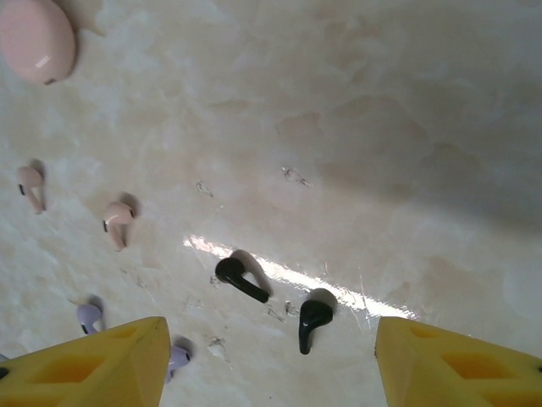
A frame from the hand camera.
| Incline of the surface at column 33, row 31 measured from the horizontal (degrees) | 9 |
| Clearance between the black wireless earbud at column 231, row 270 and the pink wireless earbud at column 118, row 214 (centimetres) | 6.3 |
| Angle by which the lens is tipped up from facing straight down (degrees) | 23 |
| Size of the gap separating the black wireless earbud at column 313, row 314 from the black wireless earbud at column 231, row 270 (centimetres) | 1.8 |
